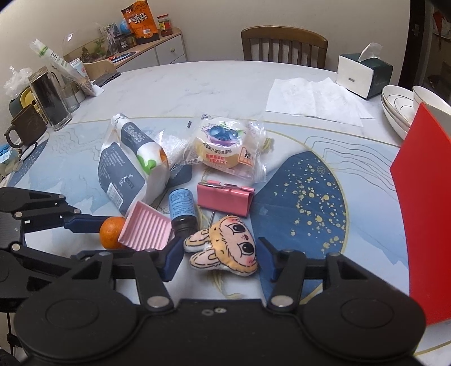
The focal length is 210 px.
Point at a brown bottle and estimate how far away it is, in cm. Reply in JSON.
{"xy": [182, 208], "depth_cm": 18.3}
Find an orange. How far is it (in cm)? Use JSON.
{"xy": [111, 232], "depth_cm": 16.3}
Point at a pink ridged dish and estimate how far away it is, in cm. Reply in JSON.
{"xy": [146, 228], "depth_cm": 16.8}
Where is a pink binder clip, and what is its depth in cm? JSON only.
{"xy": [224, 198], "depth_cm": 19.3}
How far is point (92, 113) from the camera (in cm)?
41.6
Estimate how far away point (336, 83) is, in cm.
36.5
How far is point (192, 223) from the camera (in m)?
0.179
